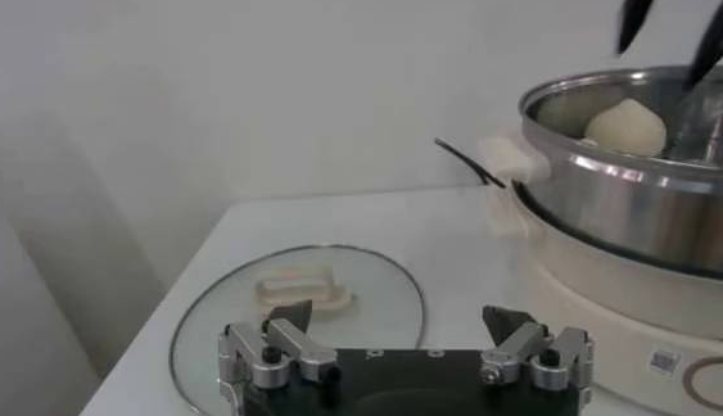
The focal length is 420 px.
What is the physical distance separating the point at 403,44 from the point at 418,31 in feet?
0.09

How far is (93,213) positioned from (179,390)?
1.790 feet

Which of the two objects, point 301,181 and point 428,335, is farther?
point 301,181

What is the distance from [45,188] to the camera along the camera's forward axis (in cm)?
78.5

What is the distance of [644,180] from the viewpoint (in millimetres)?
249

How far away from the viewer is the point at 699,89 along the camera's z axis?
43.0 centimetres

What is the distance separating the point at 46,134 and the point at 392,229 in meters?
0.61

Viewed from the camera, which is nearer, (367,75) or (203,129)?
(367,75)

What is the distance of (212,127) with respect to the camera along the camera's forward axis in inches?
27.84

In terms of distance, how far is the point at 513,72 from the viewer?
24.76 inches

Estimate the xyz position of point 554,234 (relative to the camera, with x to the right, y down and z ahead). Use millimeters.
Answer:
(148, 20, 319)

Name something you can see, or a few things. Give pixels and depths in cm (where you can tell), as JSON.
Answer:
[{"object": "lid", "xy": [221, 325]}, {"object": "bun", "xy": [626, 126], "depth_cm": 40.8}, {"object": "pot", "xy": [644, 215], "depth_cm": 25.6}]

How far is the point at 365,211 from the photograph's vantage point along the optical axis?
2.248 ft

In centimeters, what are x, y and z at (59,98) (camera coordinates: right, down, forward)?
(-49.3, -17.9, 70.2)

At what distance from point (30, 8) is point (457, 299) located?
740 millimetres

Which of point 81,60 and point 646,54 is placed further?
point 81,60

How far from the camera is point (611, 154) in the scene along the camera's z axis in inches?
10.25

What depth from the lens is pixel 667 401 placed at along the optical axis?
0.998ft
